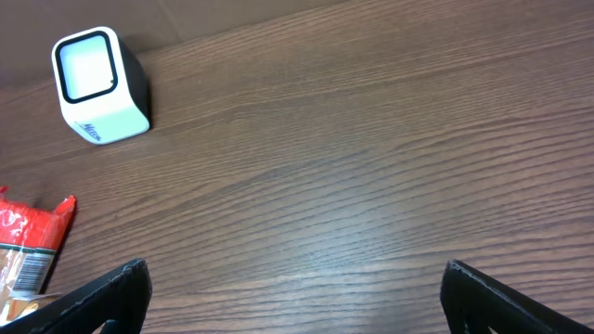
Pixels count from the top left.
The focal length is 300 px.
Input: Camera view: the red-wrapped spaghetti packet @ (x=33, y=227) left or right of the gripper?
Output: left
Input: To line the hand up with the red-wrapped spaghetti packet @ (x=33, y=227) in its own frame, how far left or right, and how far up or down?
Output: left by 294 mm; down by 131 mm
